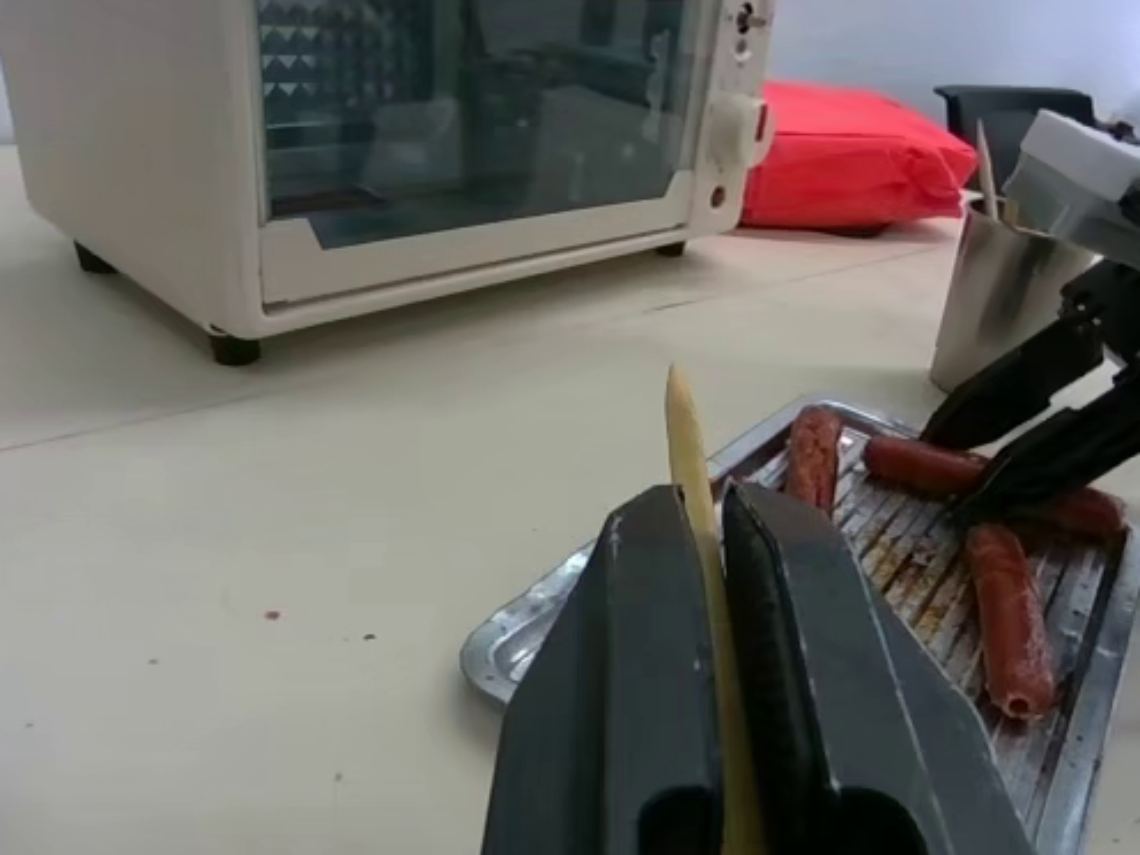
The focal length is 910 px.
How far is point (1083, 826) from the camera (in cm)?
20.6
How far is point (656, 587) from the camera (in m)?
0.07
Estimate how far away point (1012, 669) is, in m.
0.24
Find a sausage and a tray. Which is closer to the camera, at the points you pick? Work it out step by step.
Sausage: pixel (1012, 624), depth ≈ 25.0 cm
Tray: pixel (904, 538), depth ≈ 30.7 cm
Compare the depths: 25.0 < 30.7
Answer: sausage
